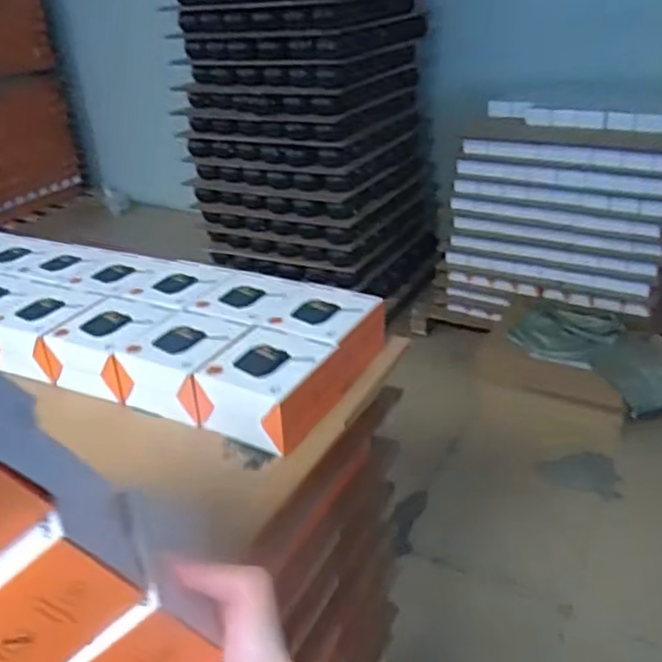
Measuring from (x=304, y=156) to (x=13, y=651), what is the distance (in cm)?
235.5

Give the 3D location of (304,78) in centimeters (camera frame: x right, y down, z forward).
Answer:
(-9.3, -89.7, 240.0)

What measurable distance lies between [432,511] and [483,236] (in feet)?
3.65

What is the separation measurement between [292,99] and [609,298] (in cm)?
134.4

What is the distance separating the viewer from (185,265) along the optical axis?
86.8 cm

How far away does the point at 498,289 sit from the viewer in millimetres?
2600

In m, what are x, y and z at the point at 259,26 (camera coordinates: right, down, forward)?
(-0.253, -1.082, 2.399)

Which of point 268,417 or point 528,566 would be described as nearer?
point 268,417

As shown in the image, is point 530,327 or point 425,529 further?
point 530,327

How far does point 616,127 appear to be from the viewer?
2338 millimetres

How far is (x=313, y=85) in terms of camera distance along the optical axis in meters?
2.40

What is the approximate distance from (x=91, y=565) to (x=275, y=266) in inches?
98.54

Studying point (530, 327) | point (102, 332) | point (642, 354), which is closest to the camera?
point (102, 332)

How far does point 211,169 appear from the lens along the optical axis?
2.75 meters

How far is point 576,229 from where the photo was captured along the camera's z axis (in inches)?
92.69

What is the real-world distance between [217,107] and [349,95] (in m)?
0.56

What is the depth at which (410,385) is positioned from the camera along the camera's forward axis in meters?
2.72

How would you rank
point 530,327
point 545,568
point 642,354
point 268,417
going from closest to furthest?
point 268,417
point 545,568
point 642,354
point 530,327

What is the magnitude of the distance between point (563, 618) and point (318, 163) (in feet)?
5.51

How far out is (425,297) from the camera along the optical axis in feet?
8.96

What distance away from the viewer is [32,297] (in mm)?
803

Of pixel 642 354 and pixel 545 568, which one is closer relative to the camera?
pixel 545 568

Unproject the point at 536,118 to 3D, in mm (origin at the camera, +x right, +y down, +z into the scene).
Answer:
(760, -786, 2496)
